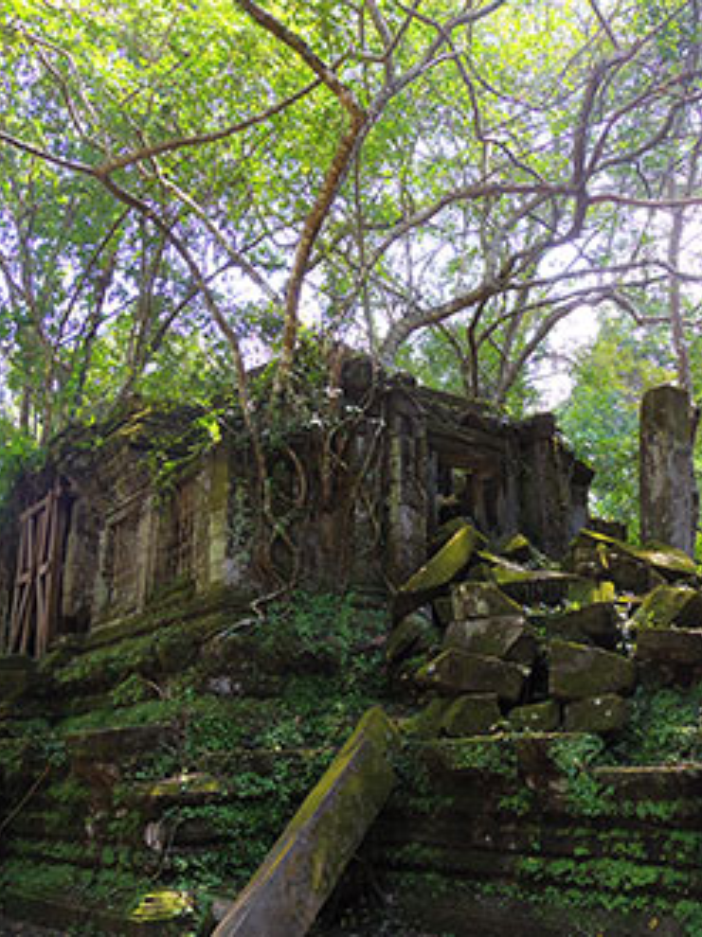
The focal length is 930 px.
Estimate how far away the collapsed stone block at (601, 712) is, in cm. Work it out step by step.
Opposite edges: (563, 722), (630, 711)
Real size ≈ 40.6 cm
Apparent size = √((630 - 563)² + (722 - 711)²) = 68 px
Distance = focal length · real size / apparent size = 930 · 40.6 / 68 = 555.3 cm
